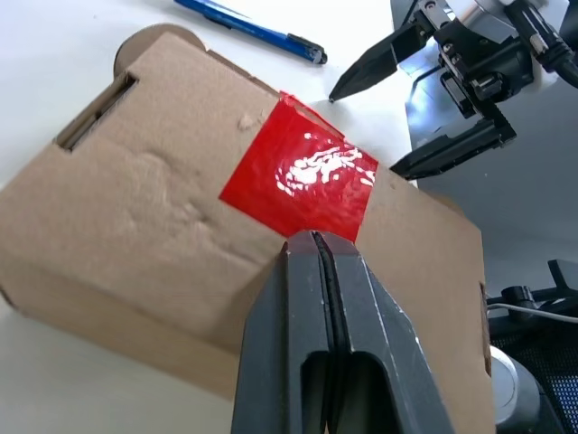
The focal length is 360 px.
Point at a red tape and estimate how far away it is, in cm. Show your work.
Location: (303, 174)
Edges: (251, 144), (364, 213)
Apparent size = √((364 − 251)² + (213 − 144)²) = 132 px
Actual size ≈ 4.5 cm
Distance from the camera = focal length × actual size / apparent size = 360 × 4.5 / 132 = 12.3 cm
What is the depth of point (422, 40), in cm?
25.1
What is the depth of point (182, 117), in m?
0.111
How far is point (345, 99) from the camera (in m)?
0.322
